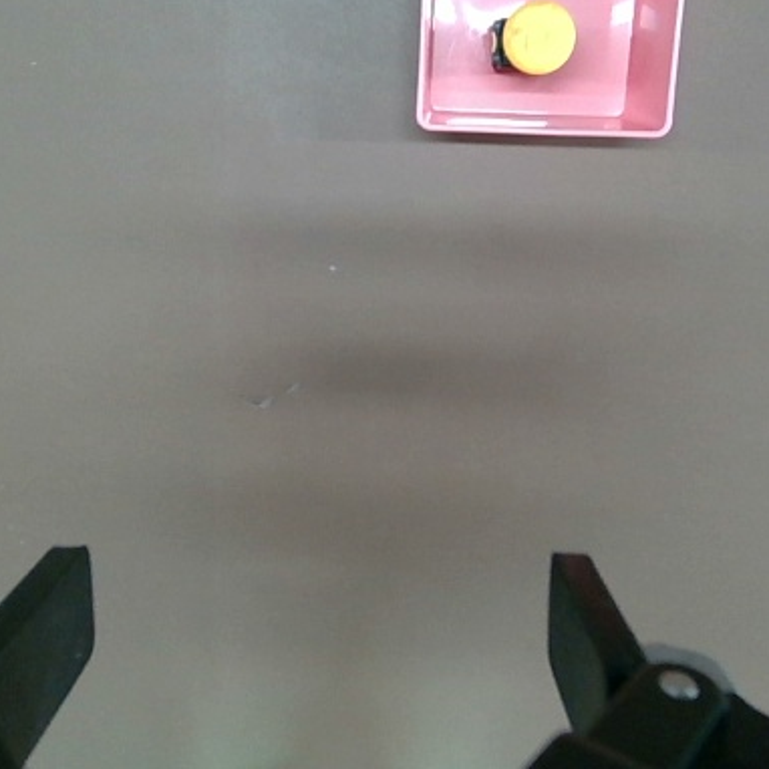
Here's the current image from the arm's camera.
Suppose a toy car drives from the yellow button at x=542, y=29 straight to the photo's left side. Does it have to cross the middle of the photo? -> yes
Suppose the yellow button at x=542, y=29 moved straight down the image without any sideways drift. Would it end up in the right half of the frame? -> yes
